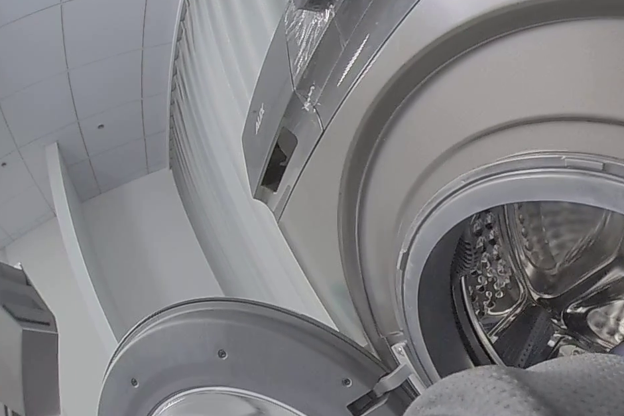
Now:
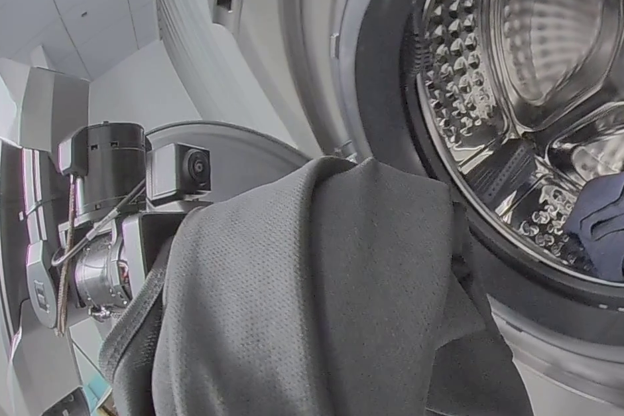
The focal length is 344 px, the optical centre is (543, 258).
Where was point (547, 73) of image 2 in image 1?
[560, 250]
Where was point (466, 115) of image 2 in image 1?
[489, 290]
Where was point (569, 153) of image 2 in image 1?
[584, 316]
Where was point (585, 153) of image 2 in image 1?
[598, 314]
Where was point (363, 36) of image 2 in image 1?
[431, 257]
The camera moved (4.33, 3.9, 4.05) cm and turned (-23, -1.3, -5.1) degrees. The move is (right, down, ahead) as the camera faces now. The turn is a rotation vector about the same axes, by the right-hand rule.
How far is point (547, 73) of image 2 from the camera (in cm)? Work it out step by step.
Match in image 1: (560, 250)
Lens distortion: too large to triangulate
Depth ≈ 45.6 cm
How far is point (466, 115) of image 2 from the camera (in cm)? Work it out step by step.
Match in image 1: (489, 290)
Lens distortion: too large to triangulate
Depth ≈ 48.8 cm
